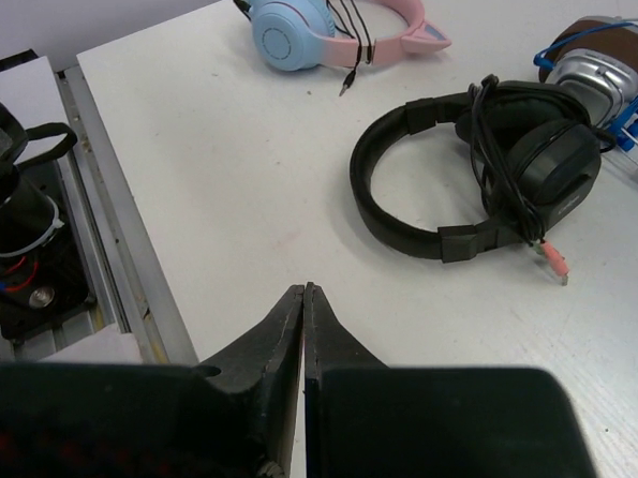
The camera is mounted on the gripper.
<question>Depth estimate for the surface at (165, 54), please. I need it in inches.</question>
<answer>I'd say 20.6 in.</answer>
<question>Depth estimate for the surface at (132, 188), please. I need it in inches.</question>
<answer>I'd say 15.8 in.</answer>
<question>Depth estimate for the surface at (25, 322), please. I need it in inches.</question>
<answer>I'd say 12.8 in.</answer>
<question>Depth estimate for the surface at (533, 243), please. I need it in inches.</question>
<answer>I'd say 11.3 in.</answer>
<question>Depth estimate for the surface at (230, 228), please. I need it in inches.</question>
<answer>I'd say 14.2 in.</answer>
